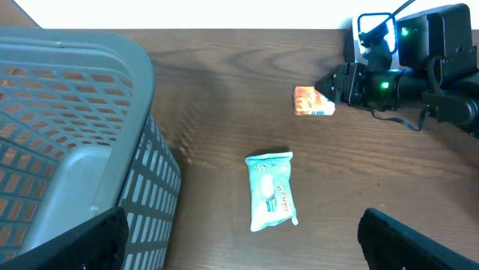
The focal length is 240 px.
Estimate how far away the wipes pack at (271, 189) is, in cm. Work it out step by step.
Real span ≈ 12.1 cm
Edges: (268, 153), (274, 225)
Span in pixels = √((274 − 268)² + (225 − 153)²) = 72 px
Distance = focal length × real span / span in pixels = 240 × 12.1 / 72 = 40.3 cm
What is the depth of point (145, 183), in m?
0.261
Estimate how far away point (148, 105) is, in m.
0.191
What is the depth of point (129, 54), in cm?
21.2
